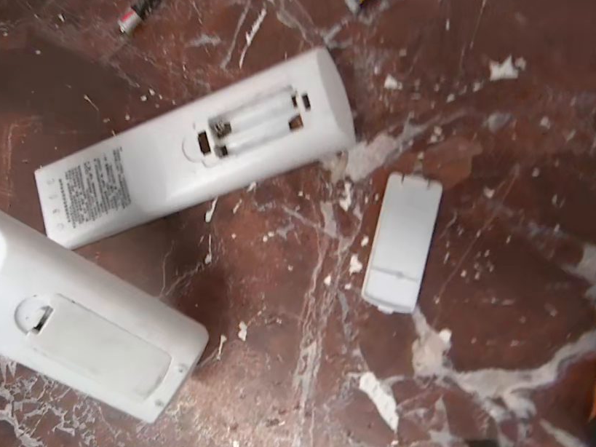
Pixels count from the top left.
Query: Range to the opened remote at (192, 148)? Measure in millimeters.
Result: ~251 millimeters
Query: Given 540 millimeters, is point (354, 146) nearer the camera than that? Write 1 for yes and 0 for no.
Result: 1
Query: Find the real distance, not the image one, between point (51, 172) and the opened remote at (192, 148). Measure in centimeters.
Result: ~9.0 centimeters
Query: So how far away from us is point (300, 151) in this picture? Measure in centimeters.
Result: ~24.5 centimeters
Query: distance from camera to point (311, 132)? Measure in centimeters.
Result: ~24.0 centimeters
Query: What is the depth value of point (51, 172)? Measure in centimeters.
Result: ~26.8 centimeters
